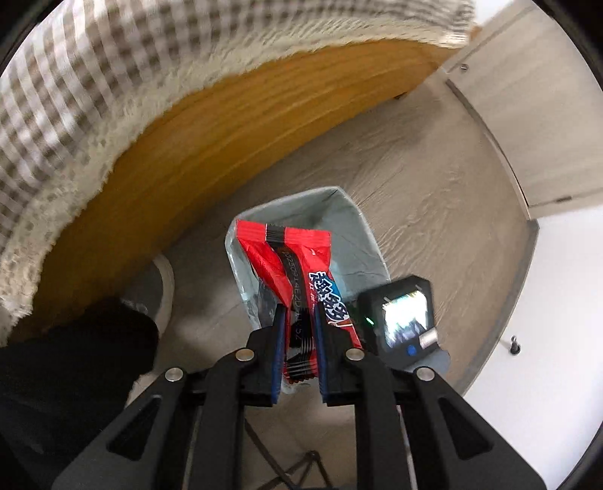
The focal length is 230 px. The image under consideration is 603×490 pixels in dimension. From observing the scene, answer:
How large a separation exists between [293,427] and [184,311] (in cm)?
38.6

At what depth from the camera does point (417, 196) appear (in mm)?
578

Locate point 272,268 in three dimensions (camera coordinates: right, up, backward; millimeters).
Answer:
(-14, -8, -119)

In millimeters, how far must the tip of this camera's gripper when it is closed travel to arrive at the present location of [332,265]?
327

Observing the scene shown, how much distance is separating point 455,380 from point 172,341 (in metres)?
0.872

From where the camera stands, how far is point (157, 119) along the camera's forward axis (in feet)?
0.385

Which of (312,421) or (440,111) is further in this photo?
(440,111)

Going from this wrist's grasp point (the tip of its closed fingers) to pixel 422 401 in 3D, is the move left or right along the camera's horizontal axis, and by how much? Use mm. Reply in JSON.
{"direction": "right", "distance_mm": 37}

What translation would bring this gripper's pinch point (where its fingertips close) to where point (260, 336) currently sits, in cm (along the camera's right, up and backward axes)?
(-1.6, 0.1, 3.9)

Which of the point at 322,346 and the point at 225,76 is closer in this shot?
the point at 322,346

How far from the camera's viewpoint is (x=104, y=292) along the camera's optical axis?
29.3 centimetres

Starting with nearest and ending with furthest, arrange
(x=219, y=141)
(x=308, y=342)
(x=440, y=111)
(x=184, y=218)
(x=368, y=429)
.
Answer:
(x=368, y=429) → (x=308, y=342) → (x=219, y=141) → (x=184, y=218) → (x=440, y=111)

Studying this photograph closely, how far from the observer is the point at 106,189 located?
13.1 cm

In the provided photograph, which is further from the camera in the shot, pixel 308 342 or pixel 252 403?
pixel 308 342

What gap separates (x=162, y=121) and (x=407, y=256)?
0.579 meters

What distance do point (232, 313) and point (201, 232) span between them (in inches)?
7.08

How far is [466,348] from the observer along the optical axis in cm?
60.1

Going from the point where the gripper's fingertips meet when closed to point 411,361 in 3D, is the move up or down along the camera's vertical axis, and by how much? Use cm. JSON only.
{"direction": "down", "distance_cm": 7.1}

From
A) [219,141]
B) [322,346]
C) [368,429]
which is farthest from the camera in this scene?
[219,141]

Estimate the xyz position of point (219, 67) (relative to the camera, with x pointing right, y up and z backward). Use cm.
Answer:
(-5.3, 12.4, -11.1)

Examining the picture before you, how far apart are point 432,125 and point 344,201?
619mm

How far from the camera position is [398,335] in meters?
0.198

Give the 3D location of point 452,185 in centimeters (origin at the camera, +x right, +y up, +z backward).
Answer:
(50.4, 22.5, -62.2)

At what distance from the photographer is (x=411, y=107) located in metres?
0.614

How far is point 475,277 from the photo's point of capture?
24.44 inches

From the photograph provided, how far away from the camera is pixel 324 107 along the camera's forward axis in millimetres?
309

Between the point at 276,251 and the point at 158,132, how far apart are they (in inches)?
5.00
